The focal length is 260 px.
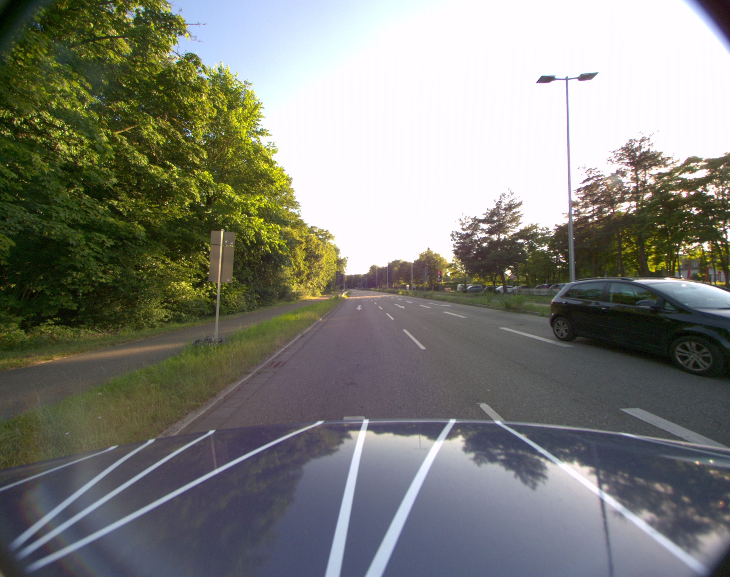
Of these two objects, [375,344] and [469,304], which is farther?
[469,304]

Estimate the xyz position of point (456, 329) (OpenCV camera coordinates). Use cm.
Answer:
(337, 142, 962)

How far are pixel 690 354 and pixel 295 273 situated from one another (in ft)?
90.3

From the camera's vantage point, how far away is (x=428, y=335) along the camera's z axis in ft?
28.5

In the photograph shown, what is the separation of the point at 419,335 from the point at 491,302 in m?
10.9

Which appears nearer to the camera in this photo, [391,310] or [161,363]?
[161,363]

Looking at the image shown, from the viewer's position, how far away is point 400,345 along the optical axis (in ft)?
24.3

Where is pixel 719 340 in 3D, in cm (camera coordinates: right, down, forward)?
(519, 73, 377)

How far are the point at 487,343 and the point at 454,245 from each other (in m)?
35.5

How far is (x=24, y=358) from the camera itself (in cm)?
563

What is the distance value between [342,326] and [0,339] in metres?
9.43

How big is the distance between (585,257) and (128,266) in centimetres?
5459

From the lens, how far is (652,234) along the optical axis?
3339cm

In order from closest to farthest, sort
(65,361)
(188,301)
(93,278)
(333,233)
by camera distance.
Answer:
(65,361) < (93,278) < (188,301) < (333,233)

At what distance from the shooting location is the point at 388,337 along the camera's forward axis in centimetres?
850

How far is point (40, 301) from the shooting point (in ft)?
23.7

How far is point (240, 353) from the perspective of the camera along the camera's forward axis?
18.3 ft

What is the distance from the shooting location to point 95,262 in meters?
7.89

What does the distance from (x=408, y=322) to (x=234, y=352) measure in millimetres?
8190

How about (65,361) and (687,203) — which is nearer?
(65,361)

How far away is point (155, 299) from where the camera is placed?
9.74 m

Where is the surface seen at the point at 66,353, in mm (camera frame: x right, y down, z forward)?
(-7240, 1489, 6194)

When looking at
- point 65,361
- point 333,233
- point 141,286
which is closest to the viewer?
point 65,361
